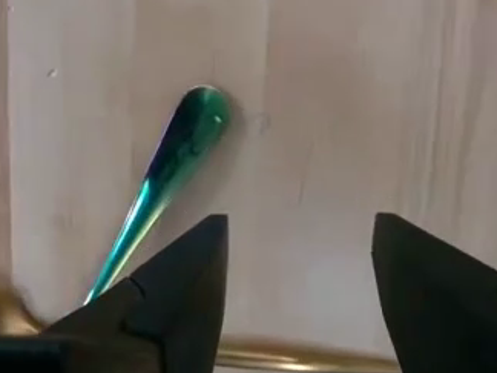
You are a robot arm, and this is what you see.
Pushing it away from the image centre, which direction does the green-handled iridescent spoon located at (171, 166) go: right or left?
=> Left
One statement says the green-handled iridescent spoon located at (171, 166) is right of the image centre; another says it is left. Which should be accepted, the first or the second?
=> The second
